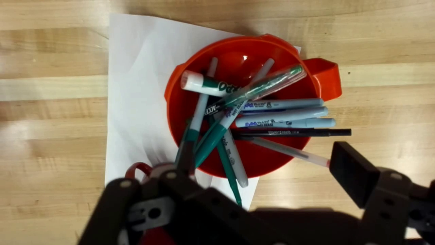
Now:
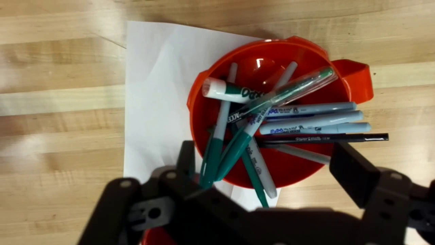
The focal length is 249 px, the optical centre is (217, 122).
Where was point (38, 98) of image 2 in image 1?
[22, 85]
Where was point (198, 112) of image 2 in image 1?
[176, 103]
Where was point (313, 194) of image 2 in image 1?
[289, 186]
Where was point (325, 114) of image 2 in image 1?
[295, 109]
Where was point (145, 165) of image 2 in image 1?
[128, 154]
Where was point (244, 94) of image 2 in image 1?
[221, 88]
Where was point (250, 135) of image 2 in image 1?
[226, 127]
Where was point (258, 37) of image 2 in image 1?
[238, 33]
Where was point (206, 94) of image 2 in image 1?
[184, 87]
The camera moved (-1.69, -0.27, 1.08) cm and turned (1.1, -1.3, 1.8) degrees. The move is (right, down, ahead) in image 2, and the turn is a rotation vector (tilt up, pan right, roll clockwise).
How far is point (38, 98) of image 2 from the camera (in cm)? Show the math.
Match in image 1: (22, 85)
Lens distortion: small
With the camera's turn undone = (22, 85) rotated by (-1.1, 1.3, -1.8) degrees = (30, 96)
Parallax in x = 30 - 38 = -8 px, too small to triangulate
Depth ≈ 28.7 cm
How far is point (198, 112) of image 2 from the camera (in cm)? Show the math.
Match in image 1: (176, 103)
Lens distortion: small
With the camera's turn undone = (176, 103) rotated by (-1.1, 1.3, -1.8) degrees = (181, 109)
Parallax in x = 181 - 198 = -17 px
Pixels from centre = 181 - 217 = -36 px
Depth = (focal length * move right - pixels from centre * move ahead) / parallax = (249 * (-1.69) - (-36) * 1.08) / (-17) = (-420.81 - (-38.88)) / (-17) = -381.93 / (-17) = 22.5 cm
